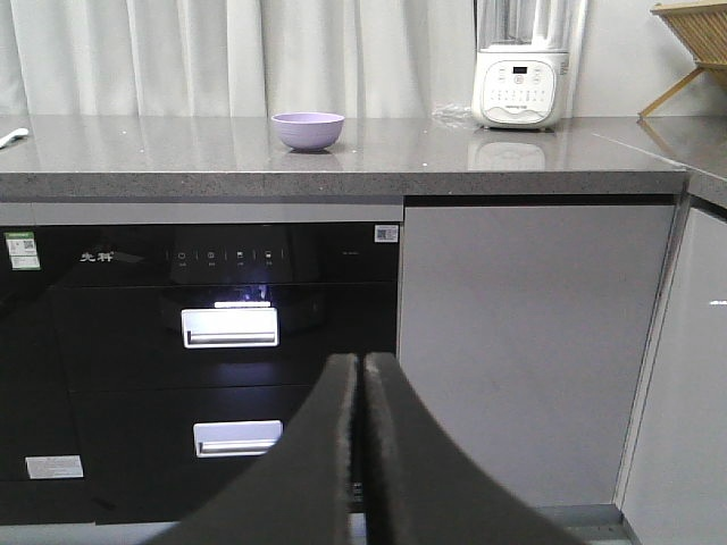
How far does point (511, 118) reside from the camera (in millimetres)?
1253

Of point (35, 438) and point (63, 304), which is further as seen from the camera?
point (35, 438)

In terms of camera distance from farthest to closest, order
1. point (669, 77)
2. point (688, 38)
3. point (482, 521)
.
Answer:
point (669, 77) → point (688, 38) → point (482, 521)

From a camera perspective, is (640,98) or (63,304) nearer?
(63,304)

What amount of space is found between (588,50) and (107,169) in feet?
3.763

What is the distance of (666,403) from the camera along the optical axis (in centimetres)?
100.6

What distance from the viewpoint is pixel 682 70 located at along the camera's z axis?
1425 mm

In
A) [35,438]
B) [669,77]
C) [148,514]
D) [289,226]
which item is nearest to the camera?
[289,226]

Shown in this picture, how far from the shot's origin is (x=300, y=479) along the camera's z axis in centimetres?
7.2

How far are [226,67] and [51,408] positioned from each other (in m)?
0.890

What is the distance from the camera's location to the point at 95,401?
3.417ft

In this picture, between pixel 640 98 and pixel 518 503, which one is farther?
pixel 640 98

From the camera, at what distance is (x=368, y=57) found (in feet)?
4.813

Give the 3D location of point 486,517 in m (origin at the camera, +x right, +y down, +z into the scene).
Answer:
(0.014, 0.030, 0.065)

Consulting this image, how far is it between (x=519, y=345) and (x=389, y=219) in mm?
338

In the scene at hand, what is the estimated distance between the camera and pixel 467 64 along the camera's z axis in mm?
1474

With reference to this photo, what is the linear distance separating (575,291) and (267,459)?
3.258 feet

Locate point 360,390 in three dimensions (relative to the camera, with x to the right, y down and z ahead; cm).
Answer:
(0.0, 2.5, 10.3)

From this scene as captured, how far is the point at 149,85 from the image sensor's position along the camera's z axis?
1.444 metres

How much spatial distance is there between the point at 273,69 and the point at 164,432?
0.912 m

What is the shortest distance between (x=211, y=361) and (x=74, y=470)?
355 mm

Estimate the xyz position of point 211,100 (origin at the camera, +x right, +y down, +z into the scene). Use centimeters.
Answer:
(-38.9, -40.1, 147.0)

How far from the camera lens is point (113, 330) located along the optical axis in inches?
39.05
